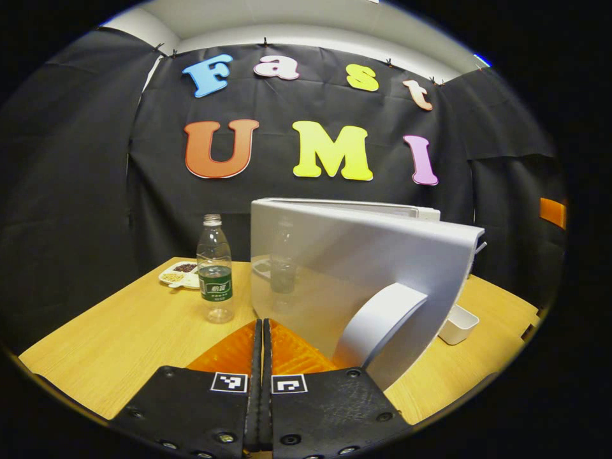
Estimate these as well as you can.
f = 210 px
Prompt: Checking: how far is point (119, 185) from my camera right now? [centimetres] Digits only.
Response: 50.2

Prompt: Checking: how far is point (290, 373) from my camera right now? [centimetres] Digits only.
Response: 7.6

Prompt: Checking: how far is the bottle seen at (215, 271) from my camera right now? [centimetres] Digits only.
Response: 29.3

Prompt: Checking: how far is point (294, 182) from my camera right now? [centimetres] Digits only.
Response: 74.9

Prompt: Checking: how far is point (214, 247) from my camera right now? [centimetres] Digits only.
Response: 29.2

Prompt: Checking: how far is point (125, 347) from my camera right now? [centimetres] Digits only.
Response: 16.3

